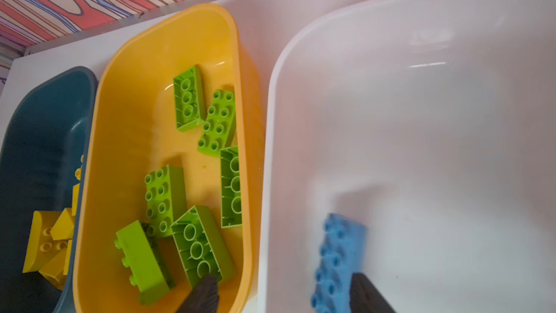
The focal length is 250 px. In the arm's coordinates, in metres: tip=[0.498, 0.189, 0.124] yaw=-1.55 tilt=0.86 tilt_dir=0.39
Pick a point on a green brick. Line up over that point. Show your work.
Green brick: pixel (203, 254)
Where the gripper would land: (325, 263)
Error right in the image ~ -0.103 m
Error up in the image ~ 0.003 m
Image right, in the arm's axes = (cos(yaw), sin(yaw)) = (cos(-1.55), sin(-1.55)) = (0.021, -1.000)
Image up, in the arm's axes = (-sin(yaw), cos(yaw)) = (1.000, 0.021)
Move = error right * image right + error up * image up = -0.103 * (0.021, -1.000) + 0.003 * (1.000, 0.021) = (0.001, 0.103) m
Target = tip + move = (0.498, 0.189) + (0.001, 0.103) = (0.499, 0.292) m
Length of the move = sqrt(0.001**2 + 0.103**2) = 0.103 m
Lined up before the move (within 0.02 m)? 0.103 >= 0.02, so no
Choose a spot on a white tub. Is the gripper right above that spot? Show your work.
White tub: pixel (450, 123)
Where the gripper would land: (325, 263)
Error right in the image ~ 0.093 m
Error up in the image ~ 0.087 m
Image right, in the arm's axes = (cos(yaw), sin(yaw)) = (cos(-1.55), sin(-1.55)) = (0.021, -1.000)
Image up, in the arm's axes = (-sin(yaw), cos(yaw)) = (1.000, 0.021)
Move = error right * image right + error up * image up = 0.093 * (0.021, -1.000) + 0.087 * (1.000, 0.021) = (0.089, -0.091) m
Target = tip + move = (0.498, 0.189) + (0.089, -0.091) = (0.587, 0.098) m
Length of the move = sqrt(0.089**2 + (-0.091)**2) = 0.127 m
Lined up (within 0.02 m)? 0.127 >= 0.02, so no
